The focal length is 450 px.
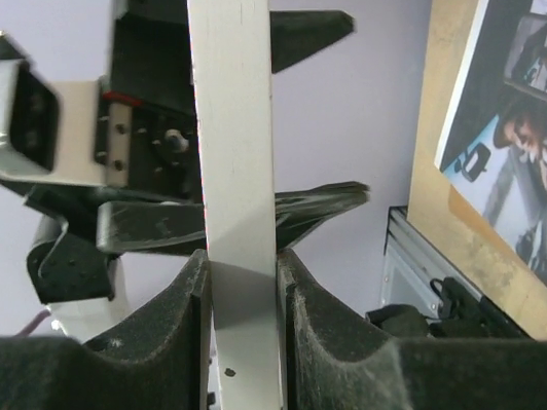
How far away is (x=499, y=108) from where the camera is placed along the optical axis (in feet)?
1.63

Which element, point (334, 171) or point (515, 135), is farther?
point (334, 171)

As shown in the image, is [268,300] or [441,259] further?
[441,259]

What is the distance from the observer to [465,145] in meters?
0.56

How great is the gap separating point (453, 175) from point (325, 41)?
40.4 cm

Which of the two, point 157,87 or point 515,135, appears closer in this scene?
point 157,87

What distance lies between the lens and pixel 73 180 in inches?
8.56

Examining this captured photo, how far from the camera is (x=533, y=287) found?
472 millimetres

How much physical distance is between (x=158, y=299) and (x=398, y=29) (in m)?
0.66

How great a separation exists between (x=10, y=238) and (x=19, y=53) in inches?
23.39

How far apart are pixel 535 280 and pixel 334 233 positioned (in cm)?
36.1

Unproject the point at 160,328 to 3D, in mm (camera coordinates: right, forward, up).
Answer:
(-20, 79, -22)

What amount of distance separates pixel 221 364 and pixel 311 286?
0.06 meters

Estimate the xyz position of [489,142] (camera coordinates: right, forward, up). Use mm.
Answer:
(245, 517, 71)

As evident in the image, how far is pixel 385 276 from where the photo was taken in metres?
0.84

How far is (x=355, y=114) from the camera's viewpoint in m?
0.70

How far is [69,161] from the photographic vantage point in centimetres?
21.8

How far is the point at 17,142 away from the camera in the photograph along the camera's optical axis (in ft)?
0.60

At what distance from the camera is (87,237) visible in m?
0.31

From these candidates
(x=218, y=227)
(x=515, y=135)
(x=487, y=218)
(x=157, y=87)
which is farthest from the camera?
(x=487, y=218)

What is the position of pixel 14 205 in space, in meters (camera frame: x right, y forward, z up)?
(-0.398, 0.663, 0.000)

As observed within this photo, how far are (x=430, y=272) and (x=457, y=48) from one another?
316 mm

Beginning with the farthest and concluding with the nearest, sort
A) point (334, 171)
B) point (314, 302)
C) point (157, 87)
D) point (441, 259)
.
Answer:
point (334, 171) → point (441, 259) → point (157, 87) → point (314, 302)
